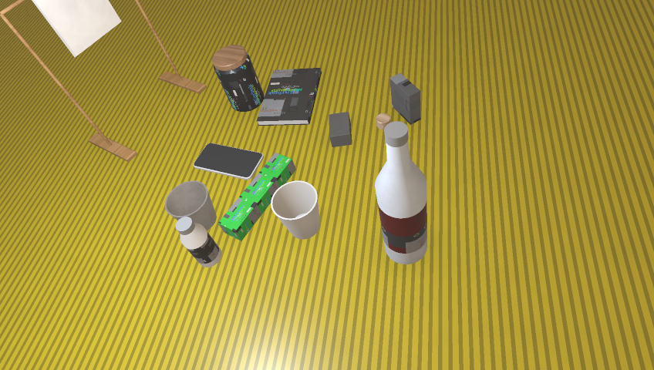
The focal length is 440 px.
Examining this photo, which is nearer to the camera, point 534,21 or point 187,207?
point 187,207

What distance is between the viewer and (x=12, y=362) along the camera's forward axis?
2.637ft

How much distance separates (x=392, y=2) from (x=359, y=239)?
78.4 cm

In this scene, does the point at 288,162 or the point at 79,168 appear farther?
the point at 79,168

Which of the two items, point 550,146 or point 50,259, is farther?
point 50,259

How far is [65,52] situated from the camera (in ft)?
4.753

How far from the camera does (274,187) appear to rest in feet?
2.980

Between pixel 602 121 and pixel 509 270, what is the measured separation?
39.6 cm

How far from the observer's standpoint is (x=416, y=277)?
0.762 meters

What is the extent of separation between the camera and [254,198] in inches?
34.78

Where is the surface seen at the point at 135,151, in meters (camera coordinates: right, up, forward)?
(-0.465, 0.081, 1.075)

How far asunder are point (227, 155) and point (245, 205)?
187mm

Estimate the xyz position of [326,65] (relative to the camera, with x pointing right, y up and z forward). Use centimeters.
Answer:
(-0.1, 31.4, 116.0)

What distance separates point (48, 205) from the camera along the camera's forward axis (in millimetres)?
1033

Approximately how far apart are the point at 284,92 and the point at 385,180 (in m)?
0.551

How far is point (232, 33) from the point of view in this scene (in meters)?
1.335

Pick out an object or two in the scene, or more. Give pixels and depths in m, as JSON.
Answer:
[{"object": "bottle", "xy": [402, 200], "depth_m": 0.630}, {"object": "phone", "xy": [228, 161], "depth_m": 1.001}, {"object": "cup", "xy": [190, 202], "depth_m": 0.917}, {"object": "jar", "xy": [238, 78], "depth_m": 1.020}]

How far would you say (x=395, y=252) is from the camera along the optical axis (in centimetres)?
75.6
